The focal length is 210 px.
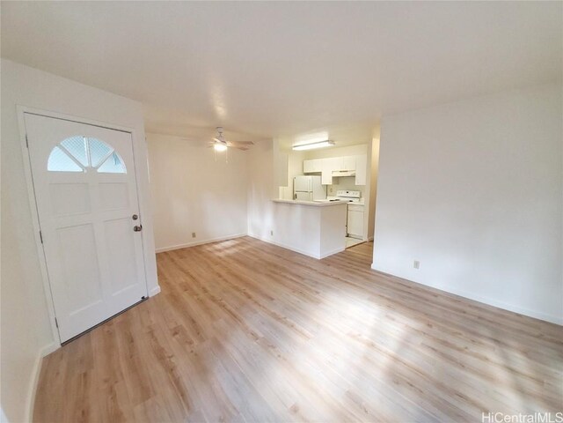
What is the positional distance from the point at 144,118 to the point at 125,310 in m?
2.67

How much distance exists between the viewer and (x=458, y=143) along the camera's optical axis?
2561mm

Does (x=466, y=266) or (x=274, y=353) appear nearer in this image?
(x=274, y=353)

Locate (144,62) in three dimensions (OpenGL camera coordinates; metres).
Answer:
(-1.12, 1.22, -1.71)

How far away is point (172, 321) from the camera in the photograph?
2248 millimetres

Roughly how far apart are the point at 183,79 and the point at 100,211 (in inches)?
62.0

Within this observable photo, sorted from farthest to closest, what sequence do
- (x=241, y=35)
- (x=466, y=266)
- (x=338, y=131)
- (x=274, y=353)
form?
1. (x=338, y=131)
2. (x=466, y=266)
3. (x=274, y=353)
4. (x=241, y=35)

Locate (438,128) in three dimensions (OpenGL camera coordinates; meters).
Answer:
(2.02, 1.07, -2.69)

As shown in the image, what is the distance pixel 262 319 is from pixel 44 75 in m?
3.00

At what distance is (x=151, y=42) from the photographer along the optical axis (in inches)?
57.7

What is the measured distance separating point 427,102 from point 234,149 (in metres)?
4.03

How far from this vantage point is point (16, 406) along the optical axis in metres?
1.14

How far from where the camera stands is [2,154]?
156 centimetres

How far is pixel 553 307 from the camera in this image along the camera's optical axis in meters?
2.18

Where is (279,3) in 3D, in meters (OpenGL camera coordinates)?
(-0.01, 1.14, -1.15)

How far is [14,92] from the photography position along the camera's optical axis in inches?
64.9

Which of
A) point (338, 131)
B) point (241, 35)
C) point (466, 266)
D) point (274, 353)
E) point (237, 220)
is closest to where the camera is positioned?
point (241, 35)

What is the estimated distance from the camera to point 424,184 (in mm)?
2879

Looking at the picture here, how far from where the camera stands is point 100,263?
2174mm

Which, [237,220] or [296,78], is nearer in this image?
[296,78]

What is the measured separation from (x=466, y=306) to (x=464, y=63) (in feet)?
8.41

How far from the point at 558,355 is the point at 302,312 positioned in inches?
86.8

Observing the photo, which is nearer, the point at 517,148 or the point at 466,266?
the point at 517,148
